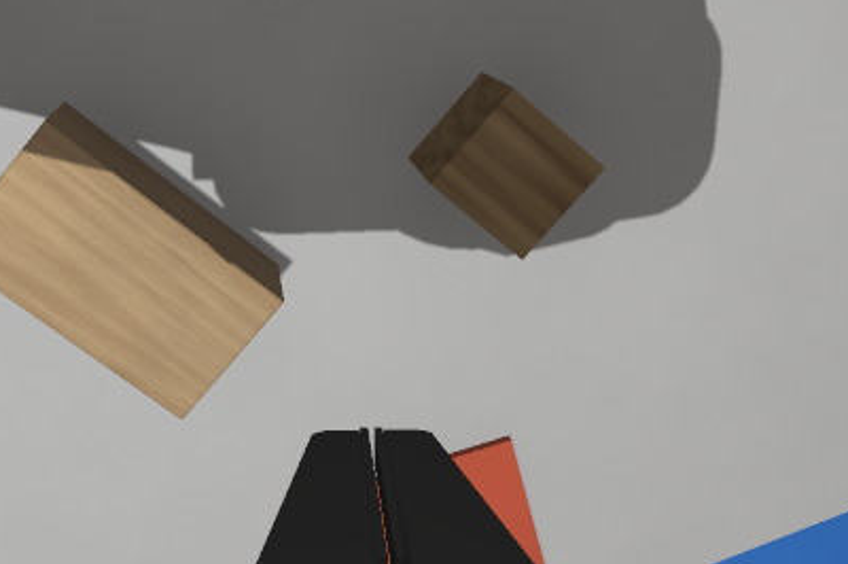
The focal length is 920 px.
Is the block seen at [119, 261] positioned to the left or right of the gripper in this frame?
Left
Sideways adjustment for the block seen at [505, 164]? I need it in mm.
Right by 44 mm
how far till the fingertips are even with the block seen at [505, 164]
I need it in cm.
11.7 cm
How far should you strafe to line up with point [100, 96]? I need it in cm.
Left by 6.4 cm
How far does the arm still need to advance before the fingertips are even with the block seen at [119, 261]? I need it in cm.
11.0 cm
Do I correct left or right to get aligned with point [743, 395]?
Right
